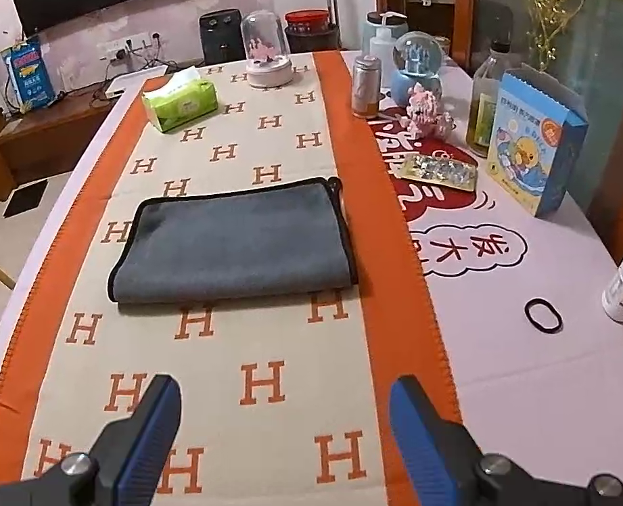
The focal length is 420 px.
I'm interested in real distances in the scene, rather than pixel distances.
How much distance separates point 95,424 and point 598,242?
697 millimetres

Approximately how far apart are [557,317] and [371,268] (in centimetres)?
23.6

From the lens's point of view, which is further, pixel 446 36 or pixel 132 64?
pixel 132 64

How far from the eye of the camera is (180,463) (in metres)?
0.34

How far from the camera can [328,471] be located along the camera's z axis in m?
0.33

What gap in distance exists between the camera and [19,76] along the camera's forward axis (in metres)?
1.90

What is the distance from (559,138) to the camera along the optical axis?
448mm

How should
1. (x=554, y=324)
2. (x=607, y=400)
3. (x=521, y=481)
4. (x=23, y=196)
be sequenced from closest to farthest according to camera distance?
1. (x=521, y=481)
2. (x=607, y=400)
3. (x=554, y=324)
4. (x=23, y=196)

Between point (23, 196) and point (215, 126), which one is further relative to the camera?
point (23, 196)

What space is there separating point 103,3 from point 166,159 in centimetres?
182.5

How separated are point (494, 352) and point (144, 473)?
400mm

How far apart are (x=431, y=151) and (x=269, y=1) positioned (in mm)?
1803

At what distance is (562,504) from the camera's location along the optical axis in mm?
67

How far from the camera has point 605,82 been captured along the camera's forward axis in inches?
19.24

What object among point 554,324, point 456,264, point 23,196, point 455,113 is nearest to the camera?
point 554,324

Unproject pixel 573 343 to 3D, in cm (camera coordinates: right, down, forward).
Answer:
(30.3, 9.9, 39.9)

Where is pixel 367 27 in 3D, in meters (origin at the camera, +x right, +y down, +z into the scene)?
(0.133, -0.511, 0.835)

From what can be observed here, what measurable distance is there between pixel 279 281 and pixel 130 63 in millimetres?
2230

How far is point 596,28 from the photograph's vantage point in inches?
18.13

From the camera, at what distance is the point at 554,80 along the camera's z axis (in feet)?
1.44

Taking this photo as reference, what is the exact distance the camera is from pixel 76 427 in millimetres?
362

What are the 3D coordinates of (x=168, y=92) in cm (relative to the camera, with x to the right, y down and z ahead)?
(-28.6, -33.2, 76.7)

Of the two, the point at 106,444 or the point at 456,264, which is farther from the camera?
the point at 456,264
